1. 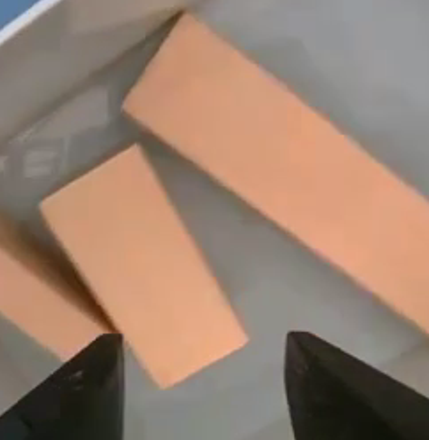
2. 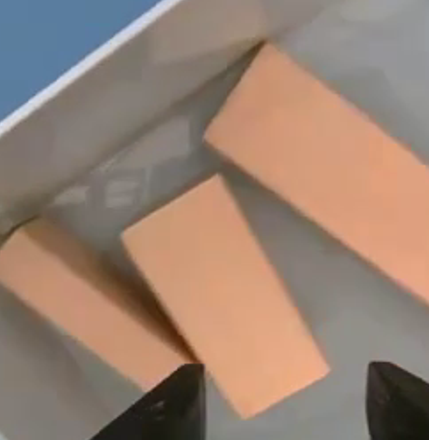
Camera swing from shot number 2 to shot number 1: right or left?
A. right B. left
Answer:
A
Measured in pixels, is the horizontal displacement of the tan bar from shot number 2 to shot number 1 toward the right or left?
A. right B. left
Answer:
B
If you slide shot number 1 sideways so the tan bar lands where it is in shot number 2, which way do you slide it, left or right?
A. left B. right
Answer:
B
